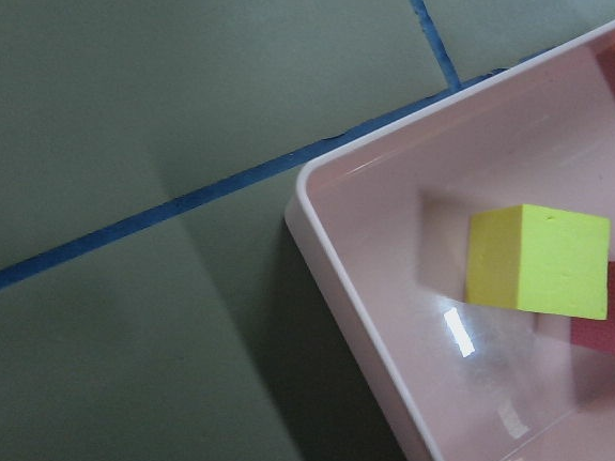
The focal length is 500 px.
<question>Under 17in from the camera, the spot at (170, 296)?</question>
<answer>Yep</answer>
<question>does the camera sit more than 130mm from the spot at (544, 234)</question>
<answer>Yep</answer>
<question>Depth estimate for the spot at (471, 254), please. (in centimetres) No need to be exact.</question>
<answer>Close to 35cm.</answer>
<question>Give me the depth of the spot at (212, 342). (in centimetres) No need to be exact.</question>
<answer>Maybe 31cm.</answer>
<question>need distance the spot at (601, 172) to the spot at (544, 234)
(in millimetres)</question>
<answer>It comes to 128mm.</answer>
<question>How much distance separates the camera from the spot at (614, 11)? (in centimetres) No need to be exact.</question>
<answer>About 40cm.</answer>
